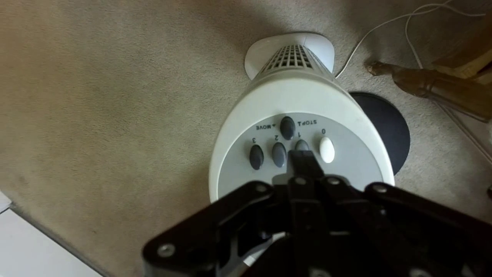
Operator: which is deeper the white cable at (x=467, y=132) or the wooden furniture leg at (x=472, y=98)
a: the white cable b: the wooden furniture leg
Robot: a
